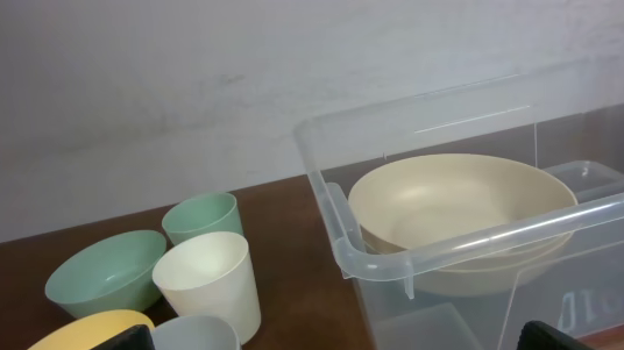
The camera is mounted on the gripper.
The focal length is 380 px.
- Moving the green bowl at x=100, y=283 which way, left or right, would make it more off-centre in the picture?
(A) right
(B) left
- B
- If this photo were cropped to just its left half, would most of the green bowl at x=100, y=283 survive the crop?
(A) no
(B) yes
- B
